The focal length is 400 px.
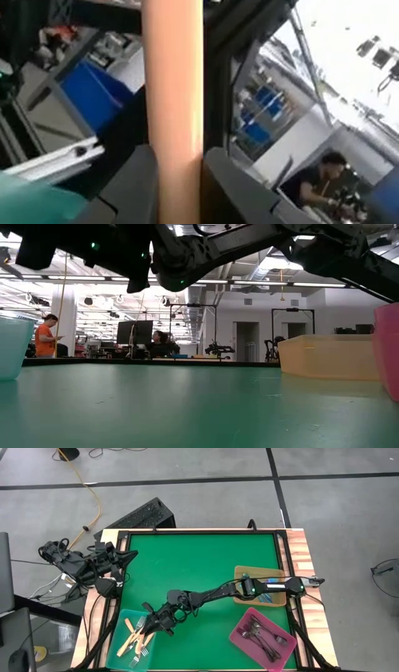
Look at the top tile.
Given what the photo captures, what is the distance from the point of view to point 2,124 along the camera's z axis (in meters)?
0.420

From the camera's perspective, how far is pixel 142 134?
0.331m

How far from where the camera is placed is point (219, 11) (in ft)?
1.084

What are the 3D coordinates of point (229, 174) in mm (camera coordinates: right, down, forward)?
(6, 14, 89)

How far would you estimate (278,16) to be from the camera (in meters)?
0.319

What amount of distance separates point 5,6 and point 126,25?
0.151 metres

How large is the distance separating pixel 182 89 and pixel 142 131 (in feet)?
0.801

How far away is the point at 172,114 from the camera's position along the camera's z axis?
9.2cm

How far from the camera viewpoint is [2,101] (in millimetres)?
452

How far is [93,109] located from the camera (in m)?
1.852

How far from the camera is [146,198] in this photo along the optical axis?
74 millimetres

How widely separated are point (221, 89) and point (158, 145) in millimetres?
223

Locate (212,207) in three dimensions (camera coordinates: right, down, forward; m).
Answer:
(0.002, 0.021, 0.088)

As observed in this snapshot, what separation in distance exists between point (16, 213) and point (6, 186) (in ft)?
0.096

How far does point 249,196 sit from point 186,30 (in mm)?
38

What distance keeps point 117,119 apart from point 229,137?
10.3 cm

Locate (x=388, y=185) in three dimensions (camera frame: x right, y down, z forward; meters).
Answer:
(0.478, 0.188, 1.105)

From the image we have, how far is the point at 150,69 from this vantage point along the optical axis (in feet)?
0.299
